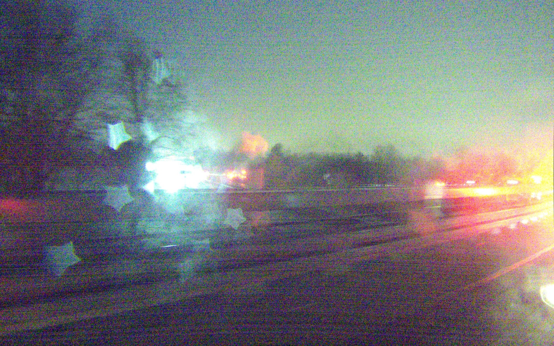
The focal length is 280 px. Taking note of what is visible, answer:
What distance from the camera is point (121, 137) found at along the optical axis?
746 inches

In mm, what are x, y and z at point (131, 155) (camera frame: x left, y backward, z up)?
(10793, -20701, 1359)

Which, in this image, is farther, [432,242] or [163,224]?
[432,242]

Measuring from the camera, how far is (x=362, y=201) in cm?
365

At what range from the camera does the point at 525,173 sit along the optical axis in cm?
4686

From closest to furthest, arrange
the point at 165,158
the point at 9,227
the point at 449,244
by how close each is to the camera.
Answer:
1. the point at 9,227
2. the point at 449,244
3. the point at 165,158

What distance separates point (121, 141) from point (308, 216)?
19.1 metres

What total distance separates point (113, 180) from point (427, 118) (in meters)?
18.8

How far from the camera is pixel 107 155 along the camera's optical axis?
1947cm

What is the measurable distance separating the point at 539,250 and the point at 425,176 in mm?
4305

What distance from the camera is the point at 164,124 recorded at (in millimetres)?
18701

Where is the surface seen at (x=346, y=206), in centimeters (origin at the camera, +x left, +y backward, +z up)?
(-84, -351, -37)

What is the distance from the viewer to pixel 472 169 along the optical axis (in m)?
65.9

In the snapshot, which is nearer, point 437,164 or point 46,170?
point 437,164

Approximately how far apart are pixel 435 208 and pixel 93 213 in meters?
4.29

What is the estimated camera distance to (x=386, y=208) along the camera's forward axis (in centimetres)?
397

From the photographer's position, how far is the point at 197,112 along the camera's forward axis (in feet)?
76.6

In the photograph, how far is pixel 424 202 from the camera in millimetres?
4288

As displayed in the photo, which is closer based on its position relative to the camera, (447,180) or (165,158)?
(447,180)

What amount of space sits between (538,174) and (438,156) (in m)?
57.4

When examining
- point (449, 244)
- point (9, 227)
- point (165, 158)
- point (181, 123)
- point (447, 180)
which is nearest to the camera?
point (9, 227)

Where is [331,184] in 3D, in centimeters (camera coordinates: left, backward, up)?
(-1330, -7232, -222)

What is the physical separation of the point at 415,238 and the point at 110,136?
21.4 meters
